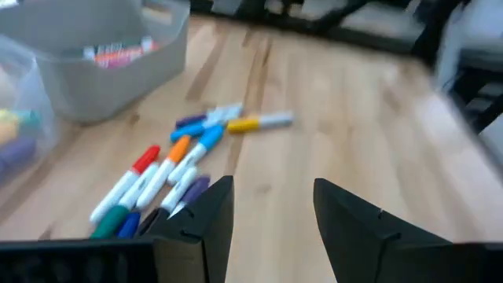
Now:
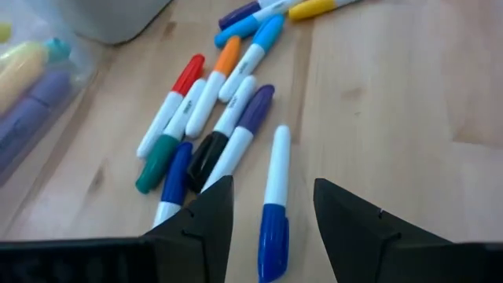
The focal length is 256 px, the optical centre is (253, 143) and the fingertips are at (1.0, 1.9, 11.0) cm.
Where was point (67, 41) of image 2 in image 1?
[41, 114]
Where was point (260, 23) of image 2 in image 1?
[206, 129]
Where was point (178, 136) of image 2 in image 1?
[129, 207]
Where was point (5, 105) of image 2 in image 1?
out of view
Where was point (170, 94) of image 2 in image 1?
[129, 172]
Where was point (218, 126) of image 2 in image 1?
[163, 203]
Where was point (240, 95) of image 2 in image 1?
[185, 180]
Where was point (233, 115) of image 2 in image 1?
[176, 196]
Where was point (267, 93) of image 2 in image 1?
[205, 181]
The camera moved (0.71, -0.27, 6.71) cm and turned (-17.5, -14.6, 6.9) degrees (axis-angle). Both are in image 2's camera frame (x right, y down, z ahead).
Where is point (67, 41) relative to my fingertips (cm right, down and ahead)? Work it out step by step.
In image 1: (41, 114)
Lens distortion: small
Without the rotation = (41, 114) rotated by (17.5, 14.6, -6.9) degrees = (118, 61)
Shift in x = 118 - 67 = 51 px
Pixels from centre = 118 - 253 = -135 px
Depth = (focal length * move right - pixels from centre * move ahead) / shift = (256 * 0.71 - (-135) * 6.71) / 51 = (181.76 - (-905.85)) / 51 = 1087.61 / 51 = 21.3 cm
Right of the camera: about -15.8 cm
Down from the camera: about -8.7 cm
Offset = (right, down, depth) - fingertips = (-15.8, -8.7, 21.3) - (1.0, 1.9, 11.0) = (-16.8, -10.6, 10.3) cm
Would the fingertips close on that exact spot? no
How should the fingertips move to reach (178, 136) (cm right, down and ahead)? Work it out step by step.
In image 1: (129, 207)
Lens distortion: small
Without the rotation = (129, 207) rotated by (17.5, 14.6, -6.9) degrees = (208, 135)
Shift in x = 208 - 178 = 30 px
Pixels from centre = 208 - 253 = -45 px
Depth = (focal length * move right - pixels from centre * move ahead) / shift = (256 * 0.71 - (-45) * 6.71) / 30 = (181.76 - (-301.95)) / 30 = 483.71 / 30 = 16.1 cm
Right of the camera = (x - centre x) * depth / focal length = (178 - 253) * 16.1 / 256 = -4.7 cm
Down from the camera = (y - centre y) * depth / focal length = (136 - 143) * 16.1 / 256 = -0.4 cm
Offset = (right, down, depth) - fingertips = (-4.7, -0.4, 16.1) - (1.0, 1.9, 11.0) = (-5.7, -2.3, 5.1) cm
Would the fingertips close on that exact spot? no
